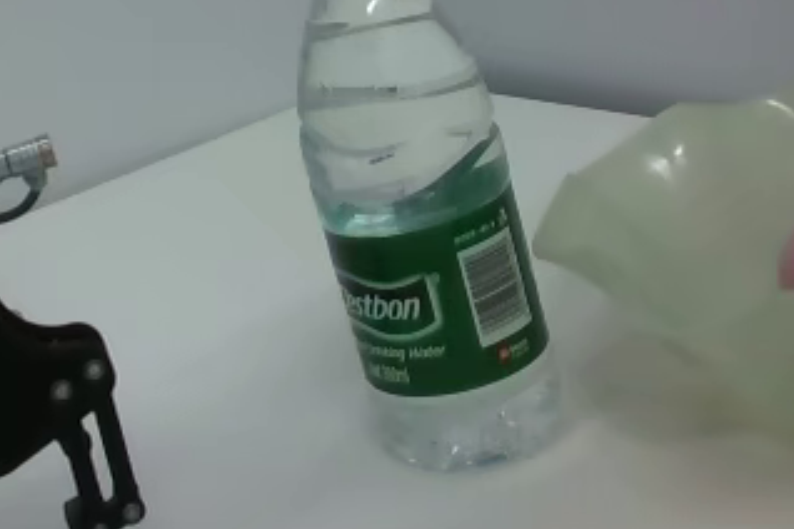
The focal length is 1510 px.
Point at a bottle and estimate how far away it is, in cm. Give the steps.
Position in the image: (403, 150)
Edges: (318, 206), (506, 154)
Size in pixels = sqrt((506 - 318)^2 + (206 - 154)^2) = 195 px
Physical size ≈ 5.8 cm
Distance from the camera = focal length * physical size / size in pixels = 1510 * 5.8 / 195 = 44.9 cm
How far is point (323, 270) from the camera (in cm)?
67.3
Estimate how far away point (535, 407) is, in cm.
46.5
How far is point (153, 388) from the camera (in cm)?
59.8
